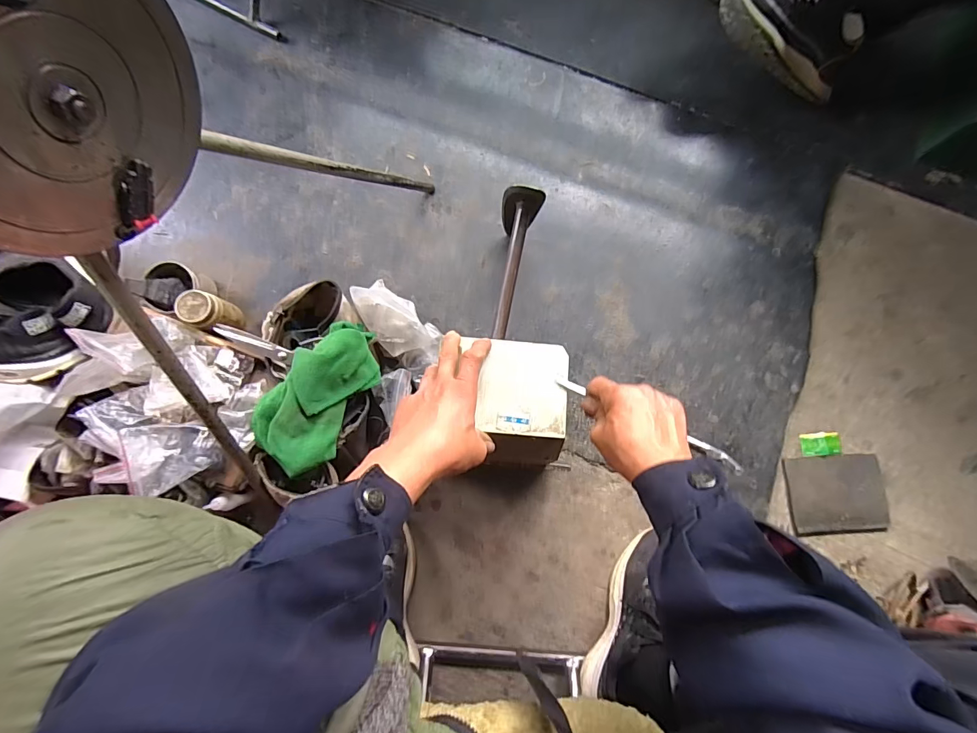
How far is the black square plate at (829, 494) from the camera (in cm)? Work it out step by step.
Opposite edges: (786, 494), (886, 494)
Actual size ≈ 15.4 cm
Size in the image = 886 − 786 = 100 px
Focal length ≈ 430 px
Distance = focal length × actual size ÷ size in the image = 430 × 15.4 ÷ 100 = 66.2 cm
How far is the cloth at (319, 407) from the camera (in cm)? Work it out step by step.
Opposite edges: (368, 331), (275, 461)
Actual size ≈ 20.7 cm
Size in the image = √((368 − 275)² + (461 − 331)²) = 160 px
Distance = focal length × actual size ÷ size in the image = 430 × 20.7 ÷ 160 = 55.6 cm
